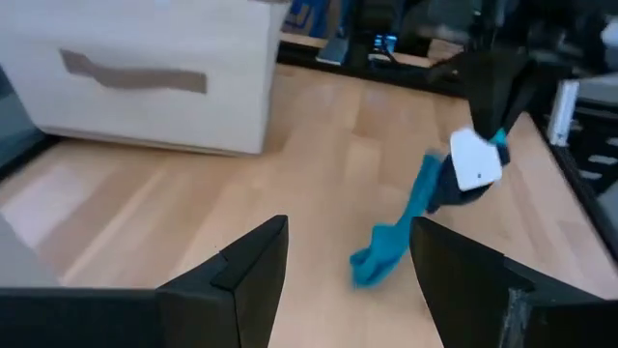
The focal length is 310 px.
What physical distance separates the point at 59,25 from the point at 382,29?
49.2cm

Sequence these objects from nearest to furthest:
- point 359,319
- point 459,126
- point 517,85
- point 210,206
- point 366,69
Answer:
point 517,85
point 359,319
point 210,206
point 459,126
point 366,69

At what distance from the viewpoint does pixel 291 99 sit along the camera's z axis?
0.573 m

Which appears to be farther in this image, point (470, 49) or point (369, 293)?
point (369, 293)

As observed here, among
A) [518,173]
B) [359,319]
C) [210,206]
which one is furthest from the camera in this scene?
[518,173]

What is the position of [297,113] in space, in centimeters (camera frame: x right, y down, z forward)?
(-2.4, -11.1, 54.1)

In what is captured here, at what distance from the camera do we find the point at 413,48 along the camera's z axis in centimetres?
84.1

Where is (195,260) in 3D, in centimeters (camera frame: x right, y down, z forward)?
(-11.9, 8.5, 31.9)

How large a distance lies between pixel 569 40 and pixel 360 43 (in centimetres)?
43.8

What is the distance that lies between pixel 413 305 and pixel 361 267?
2.65 inches

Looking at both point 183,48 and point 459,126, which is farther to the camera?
point 459,126

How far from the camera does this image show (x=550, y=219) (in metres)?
0.407

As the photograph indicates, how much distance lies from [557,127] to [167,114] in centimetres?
64.3

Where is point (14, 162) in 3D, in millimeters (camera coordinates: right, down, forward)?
(-367, -18, 383)

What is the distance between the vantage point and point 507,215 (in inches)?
15.97

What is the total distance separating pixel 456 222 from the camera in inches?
15.26

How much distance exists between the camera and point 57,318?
1.39 inches

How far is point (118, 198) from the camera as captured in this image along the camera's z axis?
37.0 centimetres

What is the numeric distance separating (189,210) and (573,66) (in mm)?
387

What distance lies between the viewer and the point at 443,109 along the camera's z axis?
1.963 ft

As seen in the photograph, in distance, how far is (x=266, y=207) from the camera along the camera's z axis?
380mm

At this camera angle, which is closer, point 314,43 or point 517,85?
point 517,85

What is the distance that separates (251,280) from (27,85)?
0.438 metres
